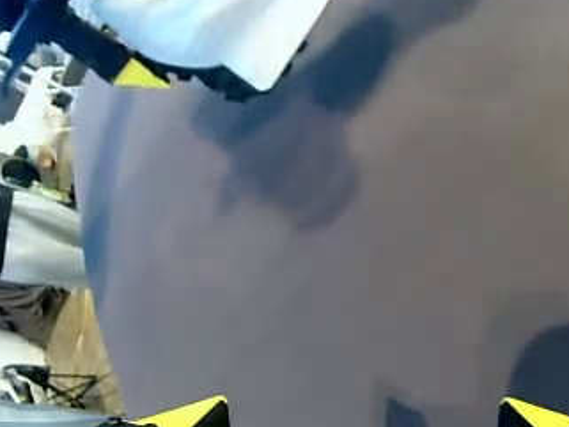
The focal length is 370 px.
For this image, determine the depth of the spot at (451, 227). Answer in cm. Digits only.
=> 20.1
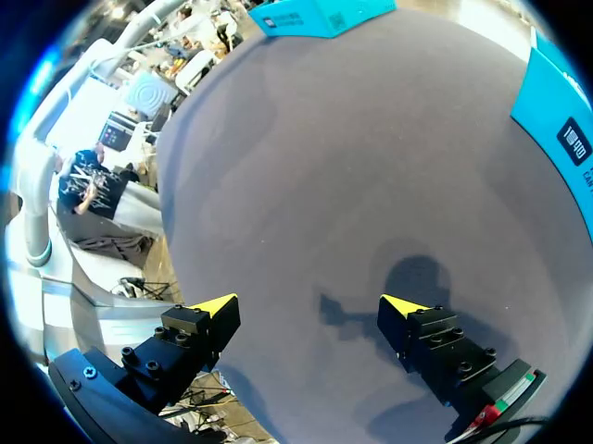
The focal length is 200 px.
For this image, determine the depth of the spot at (438, 284). Answer in cm. Digits only.
=> 16.1
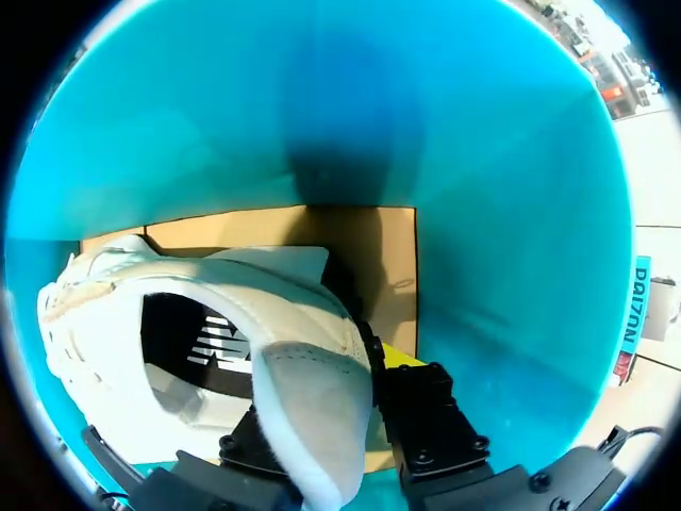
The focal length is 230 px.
For this image, determine the depth of the spot at (314, 155). Answer in cm. Digits only.
=> 7.5
